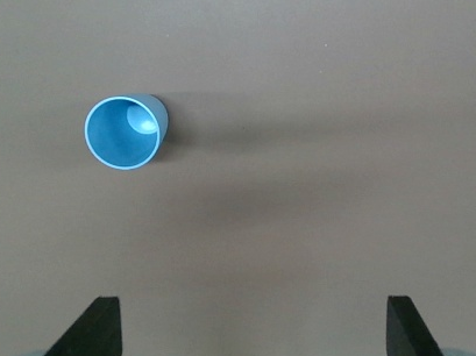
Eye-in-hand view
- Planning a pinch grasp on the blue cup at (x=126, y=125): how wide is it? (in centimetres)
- 8.5 centimetres
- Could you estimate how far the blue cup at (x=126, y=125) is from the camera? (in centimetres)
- 56.7 centimetres
